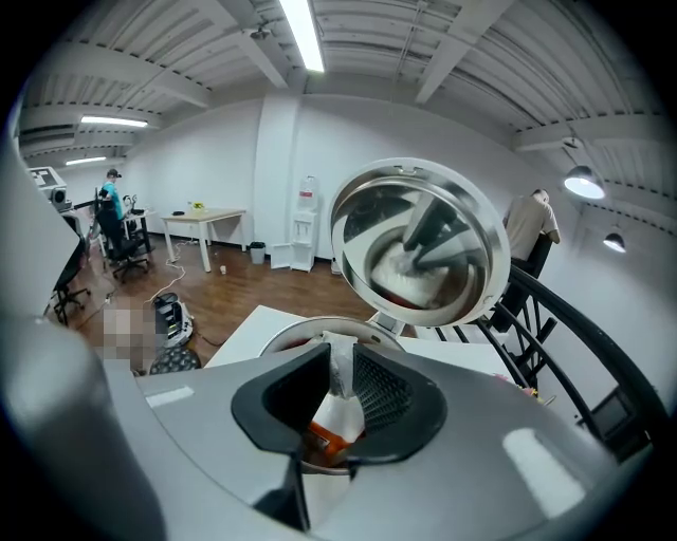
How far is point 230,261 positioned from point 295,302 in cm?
151.6

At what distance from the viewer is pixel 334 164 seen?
6.787 feet

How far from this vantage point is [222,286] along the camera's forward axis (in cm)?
168.5

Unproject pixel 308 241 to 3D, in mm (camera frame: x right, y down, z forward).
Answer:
(-444, -368, 2203)

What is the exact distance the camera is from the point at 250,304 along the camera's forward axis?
1.509 meters

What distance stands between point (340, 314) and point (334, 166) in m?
2.005

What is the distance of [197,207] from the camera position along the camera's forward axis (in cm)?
194.4

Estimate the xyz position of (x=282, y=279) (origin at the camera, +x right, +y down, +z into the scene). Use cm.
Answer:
(-76.2, 16.0, 206.5)

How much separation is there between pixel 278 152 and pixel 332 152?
76.8 cm

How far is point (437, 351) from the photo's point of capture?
0.388 metres

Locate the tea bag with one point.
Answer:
(339, 386)

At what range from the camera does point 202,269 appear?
1.919m

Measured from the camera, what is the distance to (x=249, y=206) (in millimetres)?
2436

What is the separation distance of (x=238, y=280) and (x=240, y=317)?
0.726 meters

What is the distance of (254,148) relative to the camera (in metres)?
2.020

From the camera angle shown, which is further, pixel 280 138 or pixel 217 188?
pixel 217 188
